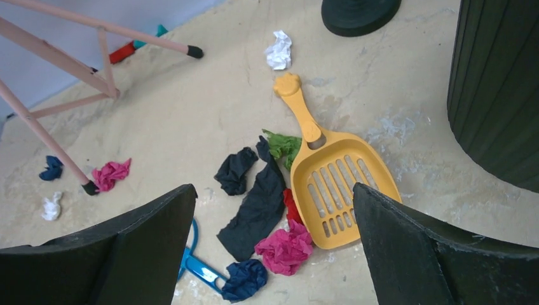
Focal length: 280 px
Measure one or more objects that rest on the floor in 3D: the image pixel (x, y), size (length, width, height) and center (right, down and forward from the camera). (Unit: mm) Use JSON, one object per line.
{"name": "black cloth", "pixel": [231, 174], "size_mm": [66, 42, 18], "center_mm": [-45, 24, 380]}
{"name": "white crumpled paper", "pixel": [278, 57], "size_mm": [60, 34, 24], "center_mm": [17, -154, 415]}

